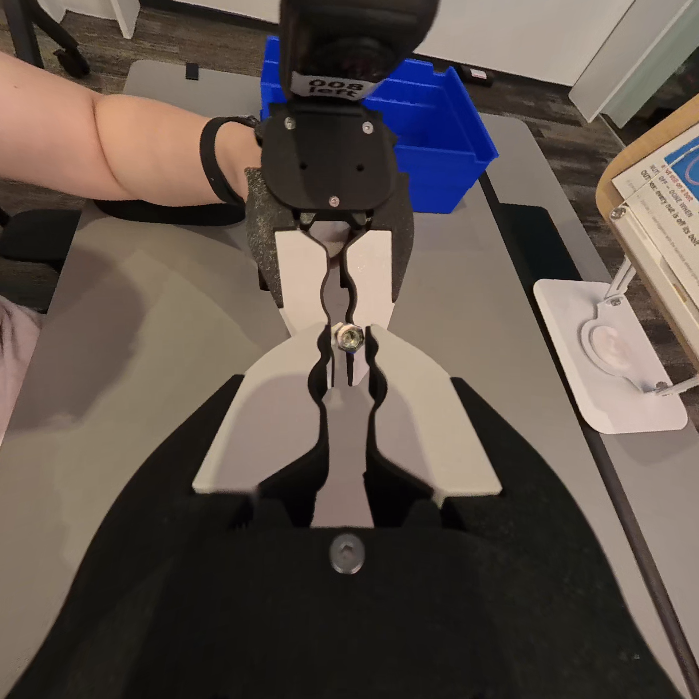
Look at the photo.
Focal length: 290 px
Tell me how far into the scene the surface at (x=255, y=446) sits, measured from the camera.
around 7.1 centimetres
The surface at (x=341, y=284) is how far from the camera?
around 19.5 centimetres
What's nearer the camera in this picture, the surface at (x=607, y=189) or the surface at (x=670, y=339)?
the surface at (x=607, y=189)
The surface at (x=358, y=446) is how far from the camera?
around 29.6 centimetres
What's the z-distance of the surface at (x=354, y=326) from the camera?
around 14.3 centimetres
What distance is there between the surface at (x=670, y=339) and the surface at (x=40, y=181)?
around 231.8 centimetres
Range to the surface at (x=40, y=181)?
around 28.4 centimetres
